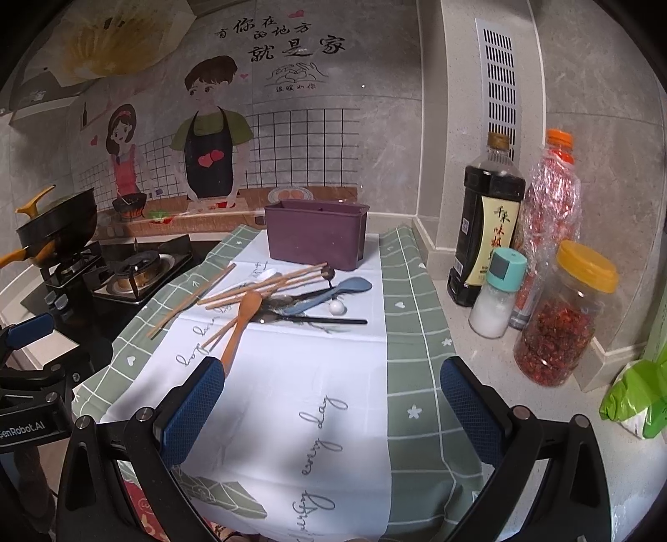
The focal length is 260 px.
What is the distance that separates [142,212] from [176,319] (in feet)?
2.022

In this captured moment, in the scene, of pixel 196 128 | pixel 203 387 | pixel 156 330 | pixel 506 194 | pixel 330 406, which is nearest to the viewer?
pixel 203 387

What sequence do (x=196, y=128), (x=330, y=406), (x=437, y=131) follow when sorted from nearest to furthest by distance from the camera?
1. (x=330, y=406)
2. (x=437, y=131)
3. (x=196, y=128)

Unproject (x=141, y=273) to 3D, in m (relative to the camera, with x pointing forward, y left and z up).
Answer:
(0.416, 0.386, 0.019)

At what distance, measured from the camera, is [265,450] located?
0.606 ft

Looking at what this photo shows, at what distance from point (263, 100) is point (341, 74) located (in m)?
0.196

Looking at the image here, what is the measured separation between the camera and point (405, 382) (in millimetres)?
247

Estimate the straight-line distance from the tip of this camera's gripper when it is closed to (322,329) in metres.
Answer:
0.196

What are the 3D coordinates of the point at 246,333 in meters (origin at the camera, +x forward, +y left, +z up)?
(0.316, 0.111, -0.065)

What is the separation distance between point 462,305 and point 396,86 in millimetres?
485

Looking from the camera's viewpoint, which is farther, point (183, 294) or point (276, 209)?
point (276, 209)

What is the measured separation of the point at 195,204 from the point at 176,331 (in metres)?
0.484

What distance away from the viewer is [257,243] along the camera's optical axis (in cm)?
57.9

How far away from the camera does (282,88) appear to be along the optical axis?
1.535 feet

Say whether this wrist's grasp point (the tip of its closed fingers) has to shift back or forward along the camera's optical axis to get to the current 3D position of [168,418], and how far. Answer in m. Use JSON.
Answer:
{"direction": "back", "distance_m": 0.068}

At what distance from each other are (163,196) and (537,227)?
0.904 m

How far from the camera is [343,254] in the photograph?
452mm

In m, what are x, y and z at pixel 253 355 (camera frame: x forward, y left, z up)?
(0.286, 0.093, -0.085)

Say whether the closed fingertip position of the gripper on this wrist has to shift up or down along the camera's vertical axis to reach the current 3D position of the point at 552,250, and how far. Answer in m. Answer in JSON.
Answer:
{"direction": "up", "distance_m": 0.078}

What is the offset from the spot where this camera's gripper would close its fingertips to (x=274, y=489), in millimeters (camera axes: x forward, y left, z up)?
(20, 46, -124)

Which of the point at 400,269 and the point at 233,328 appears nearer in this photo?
the point at 233,328

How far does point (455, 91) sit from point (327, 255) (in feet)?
1.205

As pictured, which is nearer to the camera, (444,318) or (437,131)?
(444,318)

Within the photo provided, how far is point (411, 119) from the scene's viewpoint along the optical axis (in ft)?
1.561

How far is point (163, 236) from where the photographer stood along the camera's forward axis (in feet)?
2.227

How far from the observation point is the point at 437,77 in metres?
0.326

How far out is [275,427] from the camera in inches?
8.19
